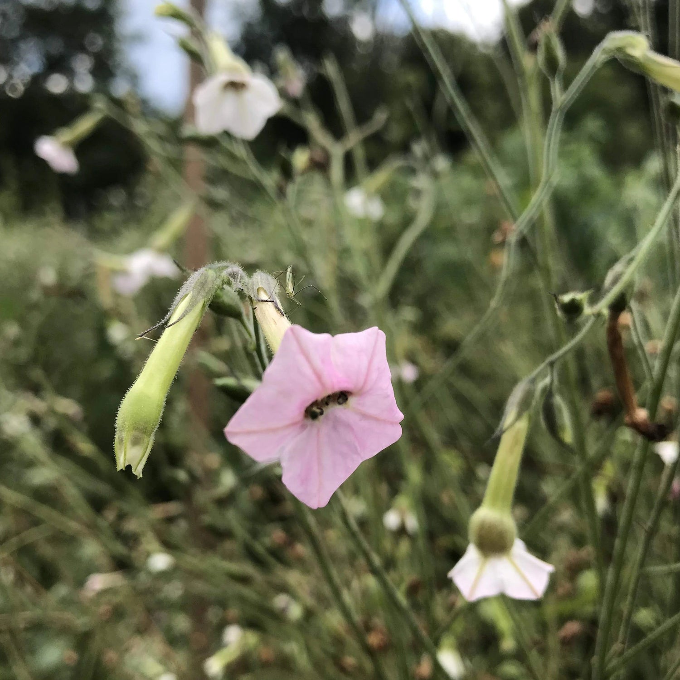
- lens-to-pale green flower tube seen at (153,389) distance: 7.2 inches
